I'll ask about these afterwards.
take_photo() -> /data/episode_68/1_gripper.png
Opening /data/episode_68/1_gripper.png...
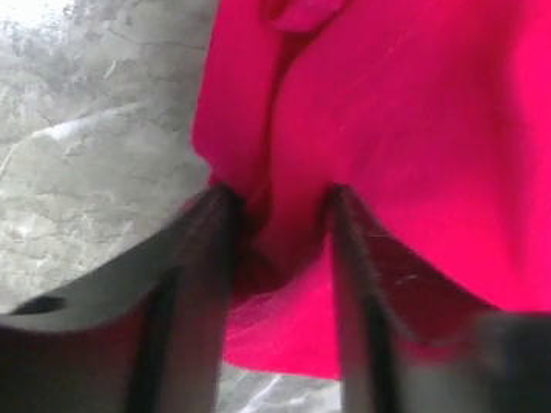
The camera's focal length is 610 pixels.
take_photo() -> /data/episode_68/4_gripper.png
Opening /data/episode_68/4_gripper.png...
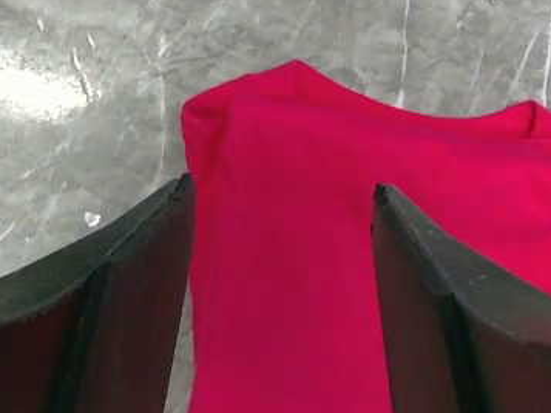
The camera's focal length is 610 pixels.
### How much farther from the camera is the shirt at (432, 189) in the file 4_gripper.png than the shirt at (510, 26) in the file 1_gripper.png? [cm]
19.4 cm

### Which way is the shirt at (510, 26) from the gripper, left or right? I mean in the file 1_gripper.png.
Right

